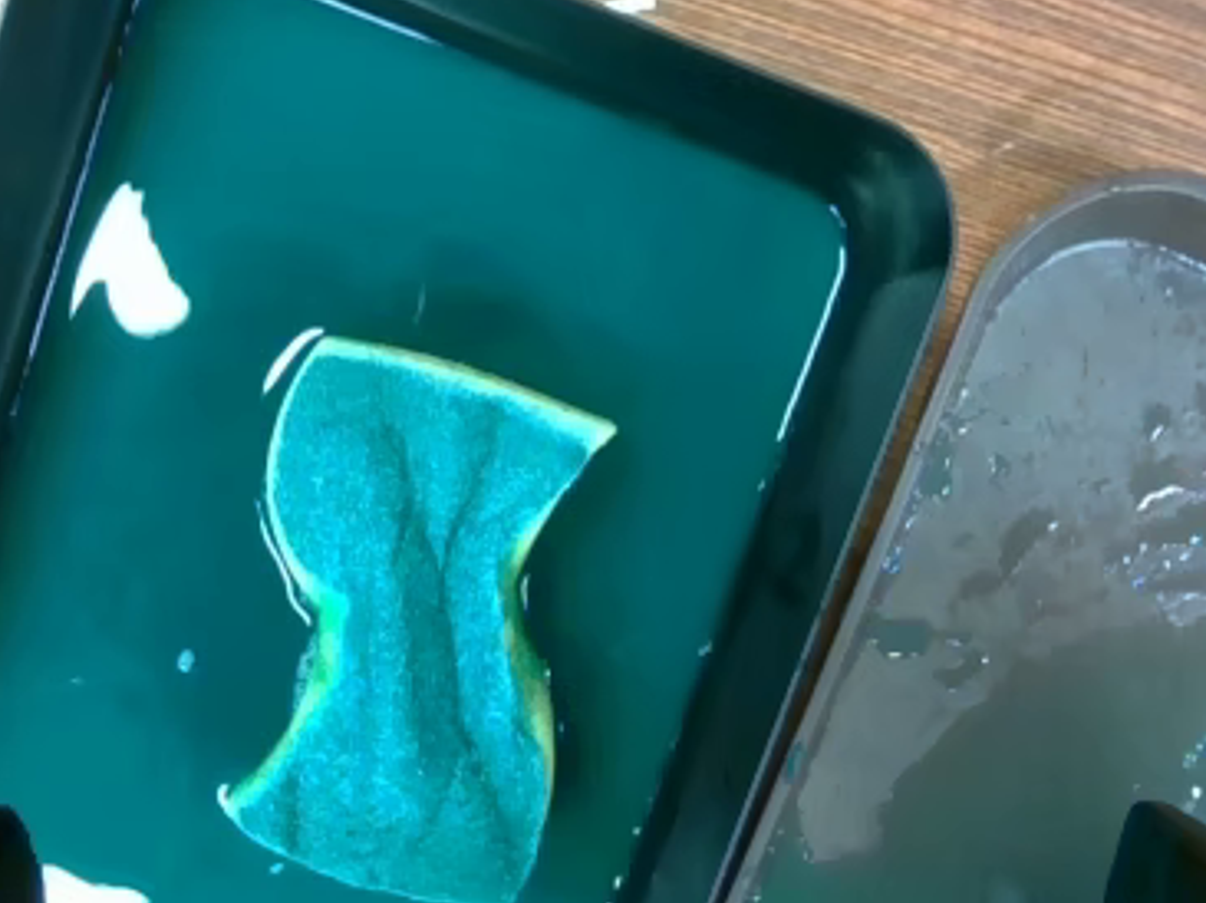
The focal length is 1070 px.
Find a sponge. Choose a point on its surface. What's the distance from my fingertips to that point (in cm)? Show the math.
Where the fingertips would meet: pixel (571, 865), depth ≈ 9.5 cm
Sponge: pixel (403, 664), depth ≈ 22.8 cm
Ahead = object depth - fingertip depth = 22.8 - 9.5 = 13.3 cm
Right of the fingertips ≈ -3.7 cm
Down from the fingertips ≈ 0.4 cm
Distance = √(ahead² + right² + down²) = √(13.3² + (-3.7)² + 0.4²) = 13.8 cm
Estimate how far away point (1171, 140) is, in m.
0.263
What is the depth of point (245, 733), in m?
0.256
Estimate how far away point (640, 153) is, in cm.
24.8
